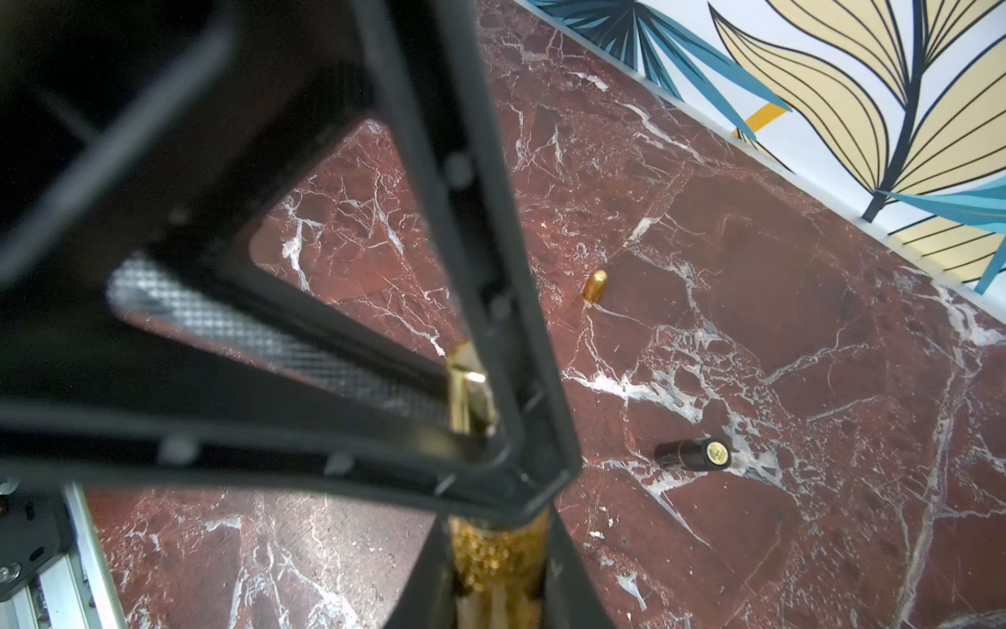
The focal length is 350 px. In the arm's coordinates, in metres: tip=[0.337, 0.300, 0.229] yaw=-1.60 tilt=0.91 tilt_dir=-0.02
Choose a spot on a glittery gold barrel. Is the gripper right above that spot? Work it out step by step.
Glittery gold barrel: at (498, 555)
Going straight down, the gripper lands at: (496, 511)
Offset right in the image ~ 0.001 m
Offset up in the image ~ -0.005 m
Image right, in the arm's axes = (cos(yaw), sin(yaw)) = (cos(-1.60), sin(-1.60)) = (-0.029, -1.000)
Image up, in the arm's axes = (-sin(yaw), cos(yaw)) = (1.000, -0.029)
Move = offset right * image right + offset up * image up = 0.001 * (-0.029, -1.000) + (-0.005) * (1.000, -0.029) = (-0.005, -0.001) m
Target = tip + move = (0.337, 0.300) + (-0.005, -0.001) = (0.332, 0.299) m
Distance to move = sqrt((-0.005)**2 + (-0.001)**2) = 0.005 m
Lined up (within 0.02 m)? 0.005 < 0.02, so yes
